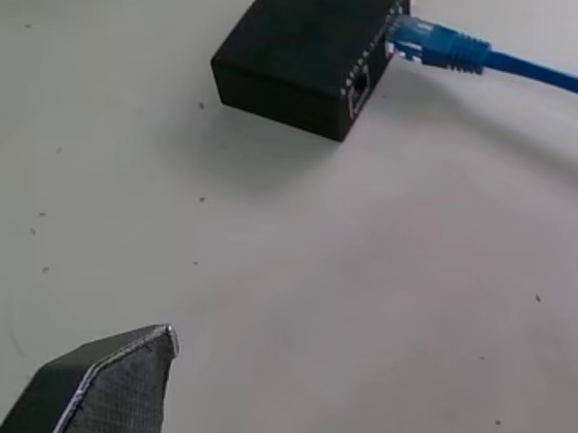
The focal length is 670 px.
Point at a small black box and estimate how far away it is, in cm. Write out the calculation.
Position in the image: (301, 61)
Endpoints: (241, 18), (386, 66)
Span in the image = √((386 - 241)² + (66 - 18)²) = 153 px
Actual span ≈ 4.8 cm
Depth = focal length × actual span / span in the image = 670 × 4.8 / 153 = 21.0 cm
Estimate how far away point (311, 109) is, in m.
0.20
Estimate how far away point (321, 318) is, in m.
0.17
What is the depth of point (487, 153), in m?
0.20
